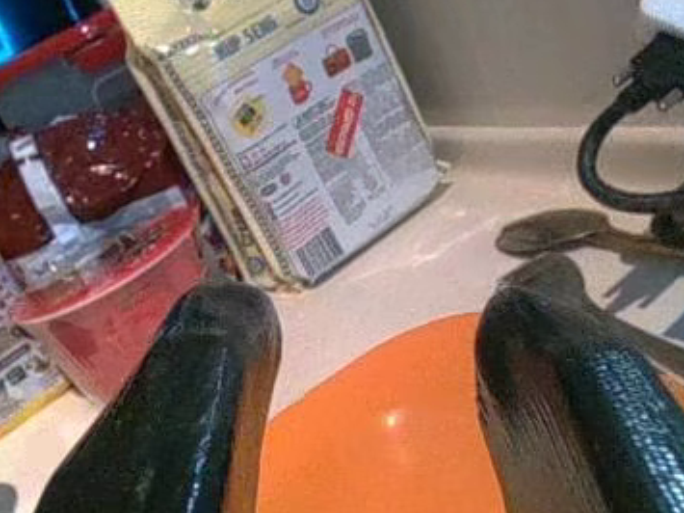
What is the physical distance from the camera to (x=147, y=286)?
437 millimetres

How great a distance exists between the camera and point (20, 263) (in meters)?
0.53

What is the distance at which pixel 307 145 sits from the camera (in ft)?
1.61

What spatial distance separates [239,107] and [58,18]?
0.852ft

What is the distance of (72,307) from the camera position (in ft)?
1.40

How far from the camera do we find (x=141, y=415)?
0.225ft

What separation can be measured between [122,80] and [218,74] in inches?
5.93

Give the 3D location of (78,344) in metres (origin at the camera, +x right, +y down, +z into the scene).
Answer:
(-0.150, 0.050, 0.440)

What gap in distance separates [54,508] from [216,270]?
46.4cm

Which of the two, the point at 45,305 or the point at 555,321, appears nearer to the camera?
the point at 555,321

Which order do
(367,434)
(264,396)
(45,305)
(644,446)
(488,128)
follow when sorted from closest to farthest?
(644,446) → (264,396) → (367,434) → (45,305) → (488,128)

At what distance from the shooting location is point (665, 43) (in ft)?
0.84

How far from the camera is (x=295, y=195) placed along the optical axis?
492mm

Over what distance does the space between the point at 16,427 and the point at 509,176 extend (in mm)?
371

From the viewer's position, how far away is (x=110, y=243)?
0.51 meters

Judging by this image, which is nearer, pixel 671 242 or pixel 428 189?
pixel 671 242

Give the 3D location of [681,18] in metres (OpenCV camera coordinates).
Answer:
(0.109, -0.077, 0.255)
